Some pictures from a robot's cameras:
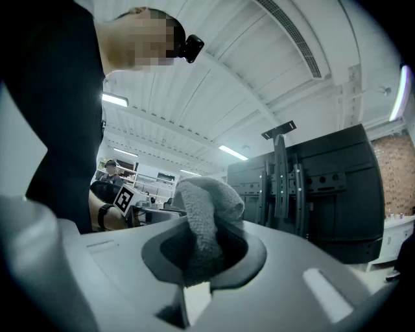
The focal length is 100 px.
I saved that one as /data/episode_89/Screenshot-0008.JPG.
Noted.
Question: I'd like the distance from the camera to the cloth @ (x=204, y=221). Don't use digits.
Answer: eight centimetres

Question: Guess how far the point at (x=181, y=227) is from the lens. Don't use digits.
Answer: seven centimetres

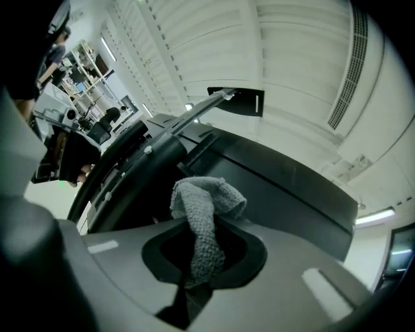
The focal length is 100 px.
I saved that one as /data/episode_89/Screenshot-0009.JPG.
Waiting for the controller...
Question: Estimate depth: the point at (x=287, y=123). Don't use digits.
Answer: one hundred nine centimetres

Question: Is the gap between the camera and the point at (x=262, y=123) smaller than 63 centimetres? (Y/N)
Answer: N

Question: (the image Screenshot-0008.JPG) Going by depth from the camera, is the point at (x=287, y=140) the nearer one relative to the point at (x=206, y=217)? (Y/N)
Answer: N

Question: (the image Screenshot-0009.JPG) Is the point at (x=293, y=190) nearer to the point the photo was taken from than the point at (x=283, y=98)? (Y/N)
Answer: Y

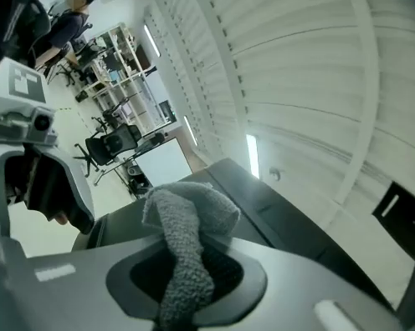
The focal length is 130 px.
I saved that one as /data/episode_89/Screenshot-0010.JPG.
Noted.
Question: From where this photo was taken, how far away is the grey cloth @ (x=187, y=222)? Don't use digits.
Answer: nine centimetres

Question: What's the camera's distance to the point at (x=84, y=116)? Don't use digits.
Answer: two hundred fourteen centimetres

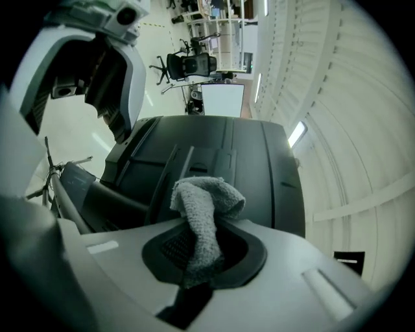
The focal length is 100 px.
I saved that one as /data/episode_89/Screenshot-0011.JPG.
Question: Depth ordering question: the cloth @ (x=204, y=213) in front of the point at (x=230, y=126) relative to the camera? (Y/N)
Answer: Y

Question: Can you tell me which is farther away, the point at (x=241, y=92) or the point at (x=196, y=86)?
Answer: the point at (x=196, y=86)

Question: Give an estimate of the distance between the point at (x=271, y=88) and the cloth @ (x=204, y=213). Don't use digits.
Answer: four hundred fourteen centimetres

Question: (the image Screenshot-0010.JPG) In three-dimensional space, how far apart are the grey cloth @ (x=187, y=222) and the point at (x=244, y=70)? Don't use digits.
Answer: two hundred twelve centimetres

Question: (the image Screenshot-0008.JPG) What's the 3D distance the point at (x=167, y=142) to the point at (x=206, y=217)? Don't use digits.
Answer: three hundred fifty-eight centimetres

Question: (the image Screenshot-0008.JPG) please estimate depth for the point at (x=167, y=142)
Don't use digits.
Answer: three hundred twenty-six centimetres

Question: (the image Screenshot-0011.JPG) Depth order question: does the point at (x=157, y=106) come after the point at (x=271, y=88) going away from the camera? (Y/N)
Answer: N

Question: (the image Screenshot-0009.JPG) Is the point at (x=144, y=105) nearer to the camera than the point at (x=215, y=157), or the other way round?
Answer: the point at (x=215, y=157)

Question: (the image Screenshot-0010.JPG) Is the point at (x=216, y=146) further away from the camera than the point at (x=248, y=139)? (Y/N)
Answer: Y

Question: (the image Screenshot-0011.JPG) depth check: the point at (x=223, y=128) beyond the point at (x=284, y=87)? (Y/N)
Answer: N

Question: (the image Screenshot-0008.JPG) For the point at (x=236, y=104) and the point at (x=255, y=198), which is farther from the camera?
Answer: the point at (x=236, y=104)

